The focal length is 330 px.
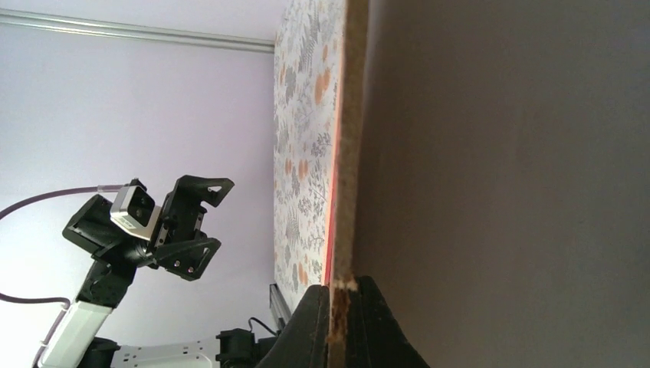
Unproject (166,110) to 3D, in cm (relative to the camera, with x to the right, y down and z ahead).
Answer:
(-44.7, -21.3, 91.5)

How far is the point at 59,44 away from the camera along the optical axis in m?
0.836

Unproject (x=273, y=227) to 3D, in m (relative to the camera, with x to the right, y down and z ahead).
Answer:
(-0.164, 0.125, 1.017)

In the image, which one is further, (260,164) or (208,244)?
(260,164)

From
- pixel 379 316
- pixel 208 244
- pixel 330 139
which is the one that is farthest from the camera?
pixel 330 139

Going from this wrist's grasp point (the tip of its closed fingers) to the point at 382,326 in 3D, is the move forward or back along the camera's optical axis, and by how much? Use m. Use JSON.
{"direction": "back", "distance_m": 0.032}

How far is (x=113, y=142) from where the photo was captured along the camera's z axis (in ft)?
2.890

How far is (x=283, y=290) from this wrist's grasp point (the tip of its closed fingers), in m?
0.771

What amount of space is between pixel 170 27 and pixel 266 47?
260 mm

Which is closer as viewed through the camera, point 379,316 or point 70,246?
point 379,316

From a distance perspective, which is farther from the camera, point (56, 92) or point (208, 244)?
point (56, 92)

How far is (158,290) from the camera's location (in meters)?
0.932

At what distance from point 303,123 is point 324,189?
0.578 feet

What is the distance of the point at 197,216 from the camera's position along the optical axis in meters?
0.490

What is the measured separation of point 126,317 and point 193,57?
0.754 metres

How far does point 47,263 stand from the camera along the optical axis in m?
0.845

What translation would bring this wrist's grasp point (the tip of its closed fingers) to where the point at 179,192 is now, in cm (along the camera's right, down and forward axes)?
(-21.0, -2.7, 36.9)

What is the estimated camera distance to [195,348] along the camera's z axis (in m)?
0.667

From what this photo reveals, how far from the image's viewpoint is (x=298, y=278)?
2.139 feet

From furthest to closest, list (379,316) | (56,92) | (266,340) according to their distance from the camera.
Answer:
1. (56,92)
2. (266,340)
3. (379,316)

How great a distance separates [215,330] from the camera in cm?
98.4

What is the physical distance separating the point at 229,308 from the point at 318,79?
78.0cm

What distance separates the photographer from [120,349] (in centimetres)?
63.0

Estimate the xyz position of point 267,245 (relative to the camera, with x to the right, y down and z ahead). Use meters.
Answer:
(-0.183, 0.181, 1.015)

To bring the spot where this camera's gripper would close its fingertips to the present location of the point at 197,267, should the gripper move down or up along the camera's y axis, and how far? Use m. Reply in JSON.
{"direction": "down", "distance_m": 0.070}

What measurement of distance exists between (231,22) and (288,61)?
9.82 inches

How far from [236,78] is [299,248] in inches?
22.96
